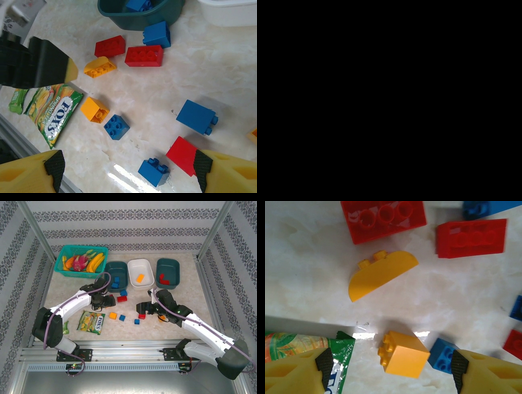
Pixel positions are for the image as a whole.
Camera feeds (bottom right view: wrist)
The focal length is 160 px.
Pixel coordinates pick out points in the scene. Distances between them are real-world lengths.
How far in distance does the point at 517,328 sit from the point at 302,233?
0.947 ft

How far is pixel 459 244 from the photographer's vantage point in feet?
0.478

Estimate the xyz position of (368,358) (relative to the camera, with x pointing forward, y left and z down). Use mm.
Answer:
(179, 25, 68)

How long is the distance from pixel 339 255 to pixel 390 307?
7.3cm

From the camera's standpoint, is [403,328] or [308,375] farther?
[403,328]

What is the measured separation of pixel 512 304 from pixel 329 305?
231 mm

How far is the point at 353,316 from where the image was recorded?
0.533 ft

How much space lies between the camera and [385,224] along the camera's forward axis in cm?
12.6

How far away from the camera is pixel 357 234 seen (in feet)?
0.401

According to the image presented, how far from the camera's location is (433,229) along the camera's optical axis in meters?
0.159

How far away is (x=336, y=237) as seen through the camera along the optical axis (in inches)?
5.50

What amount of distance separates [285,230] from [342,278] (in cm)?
6.0

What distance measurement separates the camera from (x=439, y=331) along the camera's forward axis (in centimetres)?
19.3

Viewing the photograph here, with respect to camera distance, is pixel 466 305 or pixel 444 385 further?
pixel 444 385

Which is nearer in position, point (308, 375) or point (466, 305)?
point (308, 375)

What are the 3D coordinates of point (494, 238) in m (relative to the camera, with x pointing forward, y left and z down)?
(0.153, -0.101, -0.059)

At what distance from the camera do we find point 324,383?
84mm
